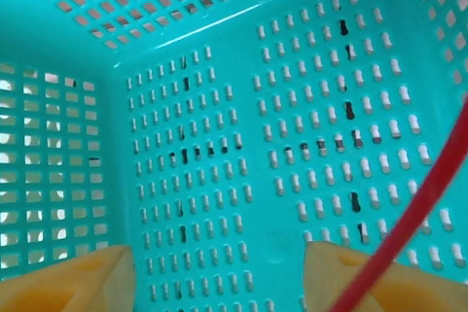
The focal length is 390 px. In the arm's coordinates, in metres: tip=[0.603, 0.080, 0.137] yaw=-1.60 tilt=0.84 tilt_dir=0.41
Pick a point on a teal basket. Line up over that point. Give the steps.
Teal basket: pixel (208, 78)
Going straight down, the gripper lands at: (316, 245)
Gap right in the image ~ -0.056 m
Gap up in the image ~ 0.099 m
Image right, in the arm's axes = (cos(yaw), sin(yaw)) = (cos(-1.60), sin(-1.60)) = (-0.029, -1.000)
Image up, in the arm's axes = (-sin(yaw), cos(yaw)) = (1.000, -0.029)
Move = gap right * image right + gap up * image up = -0.056 * (-0.029, -1.000) + 0.099 * (1.000, -0.029) = (0.101, 0.053) m
New position = tip + move = (0.603, 0.080) + (0.101, 0.053) = (0.704, 0.133) m
Distance to move = sqrt(0.101**2 + 0.053**2) = 0.114 m
Lined up before the move (within 0.02 m)? 0.114 >= 0.02, so no
